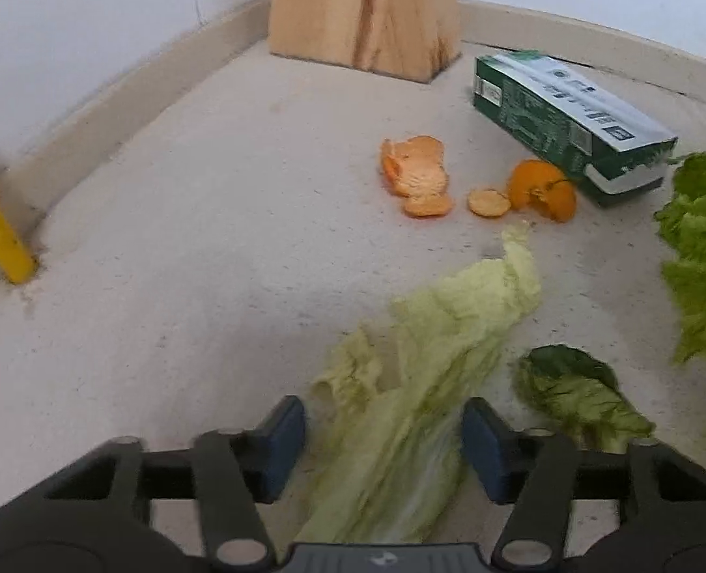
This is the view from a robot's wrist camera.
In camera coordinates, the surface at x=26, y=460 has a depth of 6 inches.
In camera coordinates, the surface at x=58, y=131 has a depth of 10 inches.
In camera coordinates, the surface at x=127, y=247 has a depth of 9 inches.
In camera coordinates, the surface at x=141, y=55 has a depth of 13 inches.
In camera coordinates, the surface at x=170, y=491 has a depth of 4 inches.
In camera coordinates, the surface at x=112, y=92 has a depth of 12 inches.
